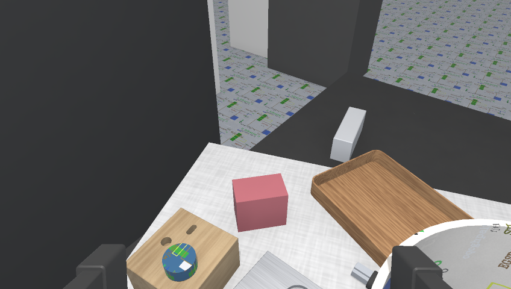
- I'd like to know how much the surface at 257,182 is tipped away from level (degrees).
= 0
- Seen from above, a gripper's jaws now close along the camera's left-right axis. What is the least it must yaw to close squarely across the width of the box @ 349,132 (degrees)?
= 27
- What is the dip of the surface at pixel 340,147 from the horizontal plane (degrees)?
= 90
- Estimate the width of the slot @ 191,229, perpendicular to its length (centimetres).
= 0.5
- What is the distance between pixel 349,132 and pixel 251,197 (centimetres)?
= 16.5
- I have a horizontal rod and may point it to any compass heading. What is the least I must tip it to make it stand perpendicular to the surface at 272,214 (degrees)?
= 0
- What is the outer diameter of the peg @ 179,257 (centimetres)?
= 2.5
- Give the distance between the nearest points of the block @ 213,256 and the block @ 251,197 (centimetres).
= 2.9
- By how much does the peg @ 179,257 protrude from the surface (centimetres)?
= 1.2
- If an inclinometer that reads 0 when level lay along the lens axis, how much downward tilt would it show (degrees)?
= 39
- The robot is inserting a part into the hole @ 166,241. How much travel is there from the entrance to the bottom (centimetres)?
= 0.9
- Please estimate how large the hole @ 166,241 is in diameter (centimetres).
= 0.9
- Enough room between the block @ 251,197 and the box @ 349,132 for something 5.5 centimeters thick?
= yes
